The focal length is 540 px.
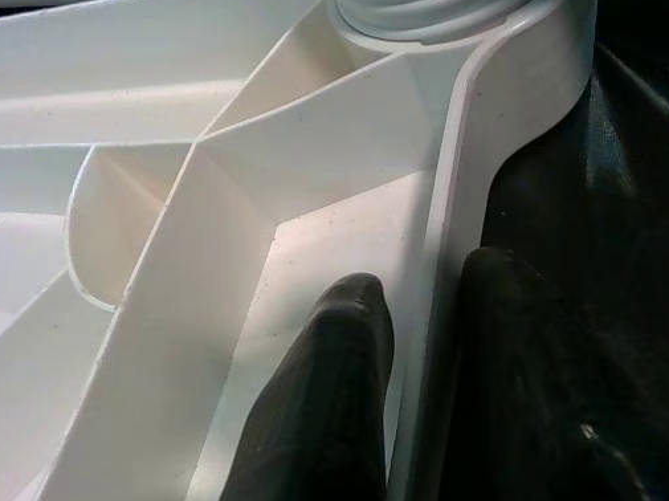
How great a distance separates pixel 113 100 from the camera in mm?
227

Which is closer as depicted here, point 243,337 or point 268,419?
point 268,419

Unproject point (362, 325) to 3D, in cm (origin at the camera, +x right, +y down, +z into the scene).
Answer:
(0.4, 1.1, 7.7)

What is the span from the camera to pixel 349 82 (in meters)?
0.116

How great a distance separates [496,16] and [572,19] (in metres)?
0.018

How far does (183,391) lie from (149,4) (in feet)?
0.433

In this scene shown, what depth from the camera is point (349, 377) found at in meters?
0.067

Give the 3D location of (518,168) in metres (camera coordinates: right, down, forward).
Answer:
(0.046, -0.020, 0.132)

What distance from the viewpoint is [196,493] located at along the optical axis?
123 millimetres

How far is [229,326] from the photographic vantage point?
0.450ft

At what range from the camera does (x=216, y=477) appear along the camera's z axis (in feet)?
0.402

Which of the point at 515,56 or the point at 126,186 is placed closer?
the point at 515,56

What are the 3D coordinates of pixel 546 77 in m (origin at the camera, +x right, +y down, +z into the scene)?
(0.048, -0.039, 0.117)

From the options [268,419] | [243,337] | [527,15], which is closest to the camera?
[268,419]

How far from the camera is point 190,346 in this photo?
0.126 m

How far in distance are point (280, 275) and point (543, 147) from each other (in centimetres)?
7.5

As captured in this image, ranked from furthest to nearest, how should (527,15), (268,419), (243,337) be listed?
(243,337), (527,15), (268,419)

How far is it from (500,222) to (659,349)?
0.044 meters

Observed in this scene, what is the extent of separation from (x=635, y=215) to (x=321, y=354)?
84 millimetres

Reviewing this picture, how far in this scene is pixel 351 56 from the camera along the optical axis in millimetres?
143

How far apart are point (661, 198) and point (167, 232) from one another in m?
0.111

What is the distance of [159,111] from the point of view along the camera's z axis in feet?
0.702

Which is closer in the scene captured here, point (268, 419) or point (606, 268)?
point (268, 419)
